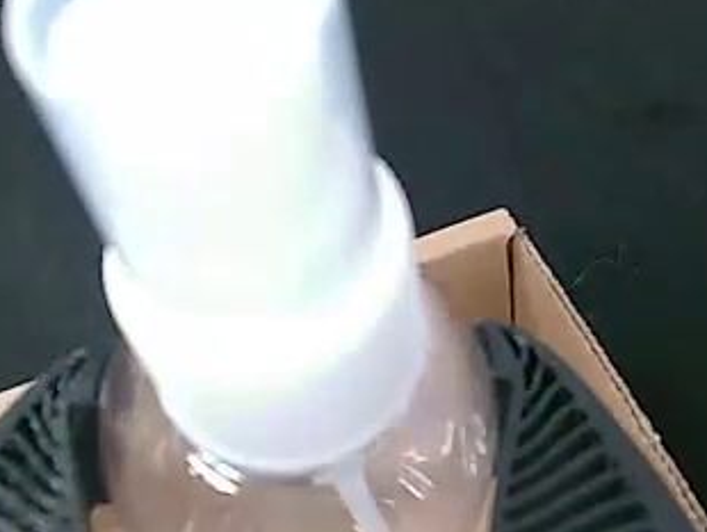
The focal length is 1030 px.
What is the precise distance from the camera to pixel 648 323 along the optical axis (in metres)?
0.227

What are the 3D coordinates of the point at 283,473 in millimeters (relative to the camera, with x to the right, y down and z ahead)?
(-7, 21, 108)

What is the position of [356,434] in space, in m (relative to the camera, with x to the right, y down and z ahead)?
(0.000, 0.017, 0.106)

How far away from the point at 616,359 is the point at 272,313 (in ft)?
0.483

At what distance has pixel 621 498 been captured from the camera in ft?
0.332

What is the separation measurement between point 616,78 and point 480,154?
42mm

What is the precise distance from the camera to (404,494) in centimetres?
11.4

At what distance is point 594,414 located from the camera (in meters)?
0.113

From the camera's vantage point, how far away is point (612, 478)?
104mm

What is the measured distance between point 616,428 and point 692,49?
0.182 meters

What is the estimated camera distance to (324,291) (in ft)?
0.303

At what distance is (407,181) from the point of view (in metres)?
0.257

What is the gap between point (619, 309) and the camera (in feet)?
0.754

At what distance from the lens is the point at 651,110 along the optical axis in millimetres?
258

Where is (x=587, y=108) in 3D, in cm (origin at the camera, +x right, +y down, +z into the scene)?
(5.9, -4.0, 26.2)

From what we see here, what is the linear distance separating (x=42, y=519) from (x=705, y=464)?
0.149m
